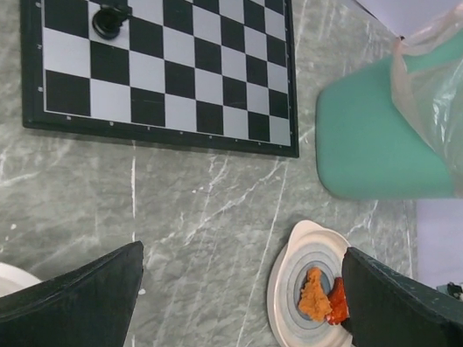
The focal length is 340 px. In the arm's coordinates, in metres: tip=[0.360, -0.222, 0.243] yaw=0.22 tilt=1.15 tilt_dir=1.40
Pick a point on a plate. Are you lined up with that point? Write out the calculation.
Plate: pixel (313, 245)
Spot straight below the gripper: (92, 251)
Error right in the image ≈ 0.307 m
Error up in the image ≈ 0.014 m
Image right, in the arm's axes = (cos(yaw), sin(yaw)) = (cos(0.22), sin(0.22)) = (0.976, 0.218)
Image up, in the arm's axes = (-sin(yaw), cos(yaw)) = (-0.218, 0.976)
Move = error right * image right + error up * image up = 0.307 * (0.976, 0.218) + 0.014 * (-0.218, 0.976) = (0.297, 0.081) m
Goal = tip + move = (0.360, -0.222) + (0.297, 0.081) = (0.657, -0.141) m
Length of the move = sqrt(0.297^2 + 0.081^2) = 0.308 m
Lined up (within 0.02 m)? 0.308 >= 0.02, so no
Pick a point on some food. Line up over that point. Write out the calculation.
Food: pixel (313, 305)
Spot straight below the gripper: (92, 251)
Error right in the image ≈ 0.270 m
Error up in the image ≈ -0.067 m
Image right, in the arm's axes = (cos(yaw), sin(yaw)) = (cos(0.22), sin(0.22)) = (0.976, 0.218)
Image up, in the arm's axes = (-sin(yaw), cos(yaw)) = (-0.218, 0.976)
Move = error right * image right + error up * image up = 0.270 * (0.976, 0.218) + (-0.067) * (-0.218, 0.976) = (0.278, -0.007) m
Goal = tip + move = (0.360, -0.222) + (0.278, -0.007) = (0.638, -0.229) m
Length of the move = sqrt(0.278^2 + (-0.007)^2) = 0.278 m
Lined up before moving (within 0.02 m)? 0.278 >= 0.02, so no
